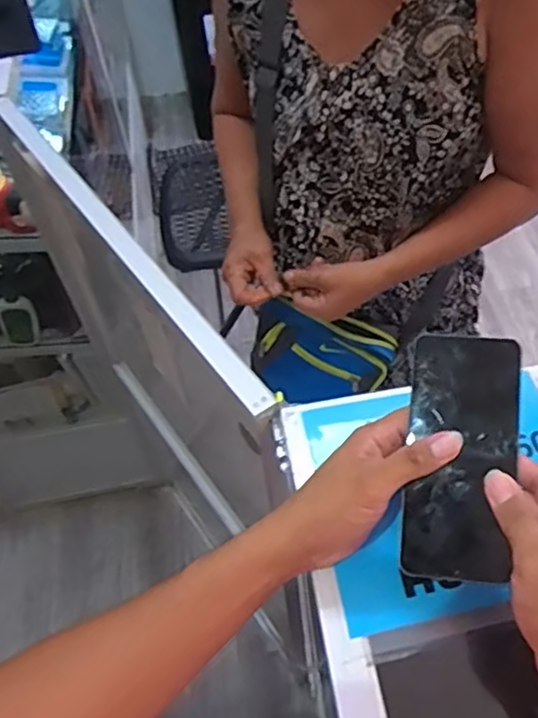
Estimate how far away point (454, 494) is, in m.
0.43
